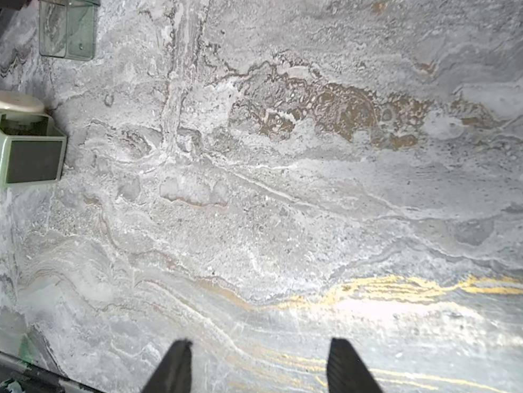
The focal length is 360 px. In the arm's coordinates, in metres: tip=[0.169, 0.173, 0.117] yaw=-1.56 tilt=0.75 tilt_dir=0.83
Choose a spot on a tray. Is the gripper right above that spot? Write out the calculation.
Tray: at (68, 22)
Where the gripper would land: (384, 267)
Offset right in the image ≈ -0.310 m
Offset up in the image ≈ 0.181 m
Image right, in the arm's axes = (cos(yaw), sin(yaw)) = (cos(-1.56), sin(-1.56)) = (0.011, -1.000)
Image up, in the arm's axes = (-sin(yaw), cos(yaw)) = (1.000, 0.011)
Move = offset right * image right + offset up * image up = -0.310 * (0.011, -1.000) + 0.181 * (1.000, 0.011) = (0.178, 0.312) m
New position = tip + move = (0.169, 0.173) + (0.178, 0.312) = (0.347, 0.485) m
Length of the move = sqrt(0.178^2 + 0.312^2) = 0.359 m
Lined up (within 0.02 m)? 0.359 >= 0.02, so no
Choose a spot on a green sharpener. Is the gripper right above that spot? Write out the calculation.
Green sharpener: at (19, 144)
Where the gripper would land: (384, 267)
Offset right in the image ≈ -0.307 m
Offset up in the image ≈ 0.064 m
Image right, in the arm's axes = (cos(yaw), sin(yaw)) = (cos(-1.56), sin(-1.56)) = (0.011, -1.000)
Image up, in the arm's axes = (-sin(yaw), cos(yaw)) = (1.000, 0.011)
Move = offset right * image right + offset up * image up = -0.307 * (0.011, -1.000) + 0.064 * (1.000, 0.011) = (0.061, 0.308) m
New position = tip + move = (0.169, 0.173) + (0.061, 0.308) = (0.230, 0.481) m
Length of the move = sqrt(0.061^2 + 0.308^2) = 0.314 m
Lined up (within 0.02 m)? 0.314 >= 0.02, so no
